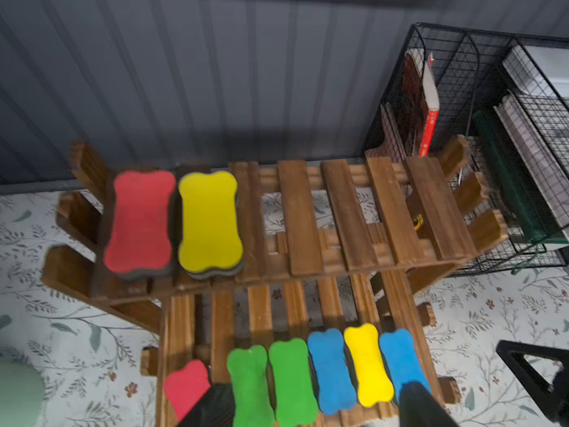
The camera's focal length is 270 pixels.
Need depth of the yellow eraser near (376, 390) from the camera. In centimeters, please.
26.9 centimeters

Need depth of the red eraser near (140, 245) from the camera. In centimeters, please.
17.1 centimeters

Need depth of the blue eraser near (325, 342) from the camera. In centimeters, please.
28.1 centimeters

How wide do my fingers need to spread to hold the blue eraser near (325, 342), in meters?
0.032 meters

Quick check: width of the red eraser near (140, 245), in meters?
0.033 meters

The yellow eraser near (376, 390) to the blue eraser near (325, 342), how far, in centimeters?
6.5 centimeters

